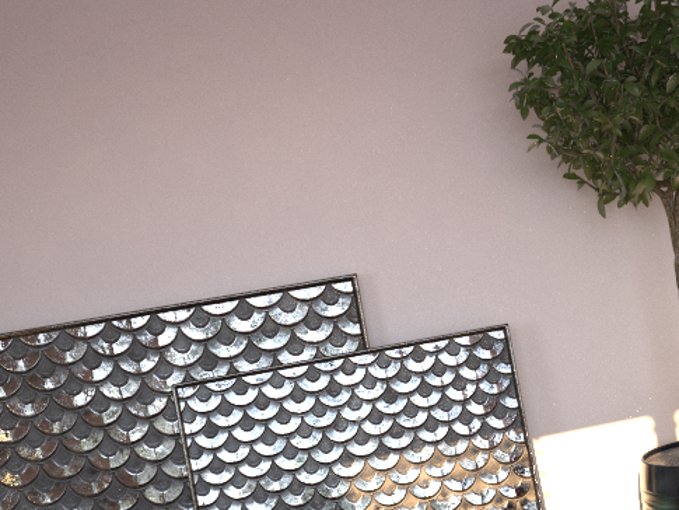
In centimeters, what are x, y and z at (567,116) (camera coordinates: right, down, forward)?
(62, -38, 336)

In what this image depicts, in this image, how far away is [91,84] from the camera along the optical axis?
3841mm

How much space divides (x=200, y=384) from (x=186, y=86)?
90 cm

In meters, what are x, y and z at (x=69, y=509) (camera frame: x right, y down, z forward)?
(-0.79, 0.75, 3.71)

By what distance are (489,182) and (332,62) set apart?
0.61 m

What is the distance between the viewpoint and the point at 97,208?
384 cm

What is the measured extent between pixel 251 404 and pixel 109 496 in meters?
0.50

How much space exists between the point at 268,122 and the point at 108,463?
1.13 m

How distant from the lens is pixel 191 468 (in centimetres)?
367

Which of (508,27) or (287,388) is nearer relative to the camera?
(287,388)

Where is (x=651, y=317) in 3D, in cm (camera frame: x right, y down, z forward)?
(102, 20, 399)

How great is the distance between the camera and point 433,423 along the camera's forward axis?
373 centimetres

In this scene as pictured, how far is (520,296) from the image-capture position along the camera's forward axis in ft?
13.0

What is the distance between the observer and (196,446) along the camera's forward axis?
3.68m

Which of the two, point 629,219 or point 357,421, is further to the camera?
point 629,219

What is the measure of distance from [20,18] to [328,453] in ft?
5.12

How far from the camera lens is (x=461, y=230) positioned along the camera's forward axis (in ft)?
12.9

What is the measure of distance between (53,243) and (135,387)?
495mm

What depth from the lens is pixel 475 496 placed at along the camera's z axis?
12.2 feet

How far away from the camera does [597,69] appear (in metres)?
3.58
